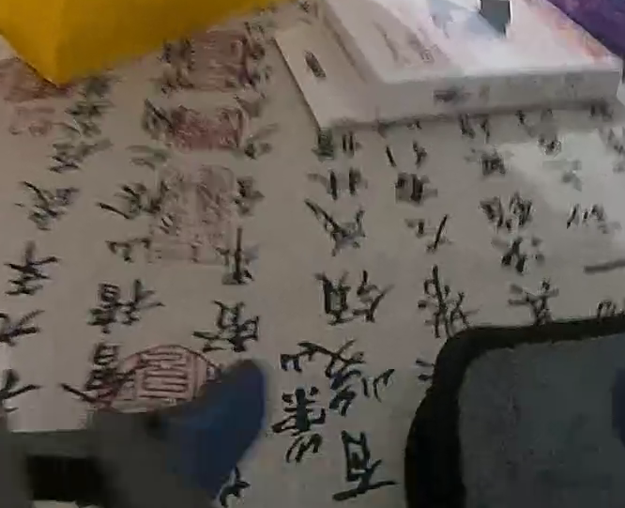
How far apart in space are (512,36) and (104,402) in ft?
0.832

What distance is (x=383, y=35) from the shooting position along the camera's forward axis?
31.6 centimetres

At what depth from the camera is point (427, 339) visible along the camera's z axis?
218 mm

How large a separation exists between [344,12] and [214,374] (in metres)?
0.202

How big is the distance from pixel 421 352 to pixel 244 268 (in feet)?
0.217

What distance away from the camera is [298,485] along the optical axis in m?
0.180

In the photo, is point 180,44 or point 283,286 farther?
point 180,44

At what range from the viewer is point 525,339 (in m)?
0.202

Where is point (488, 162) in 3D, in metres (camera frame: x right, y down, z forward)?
(0.073, -0.038, 0.285)

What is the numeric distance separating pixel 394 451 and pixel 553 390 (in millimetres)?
48

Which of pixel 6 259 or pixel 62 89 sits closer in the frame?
pixel 6 259

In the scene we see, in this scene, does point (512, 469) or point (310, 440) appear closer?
point (512, 469)

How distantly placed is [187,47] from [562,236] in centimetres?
20.7

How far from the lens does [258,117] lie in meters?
0.301

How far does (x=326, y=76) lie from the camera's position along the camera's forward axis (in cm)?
31.9

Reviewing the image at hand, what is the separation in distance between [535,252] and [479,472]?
10.6 centimetres

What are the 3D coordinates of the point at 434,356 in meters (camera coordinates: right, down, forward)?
(0.037, 0.032, 0.213)

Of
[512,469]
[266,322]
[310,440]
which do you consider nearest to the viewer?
[512,469]

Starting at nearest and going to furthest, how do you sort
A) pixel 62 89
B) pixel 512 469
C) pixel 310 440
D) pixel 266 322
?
pixel 512 469
pixel 310 440
pixel 266 322
pixel 62 89

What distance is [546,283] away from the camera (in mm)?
236

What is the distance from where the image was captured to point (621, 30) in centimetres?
35.5

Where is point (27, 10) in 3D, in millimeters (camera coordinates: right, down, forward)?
(-140, -111, 302)

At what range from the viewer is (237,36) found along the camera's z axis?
352 millimetres
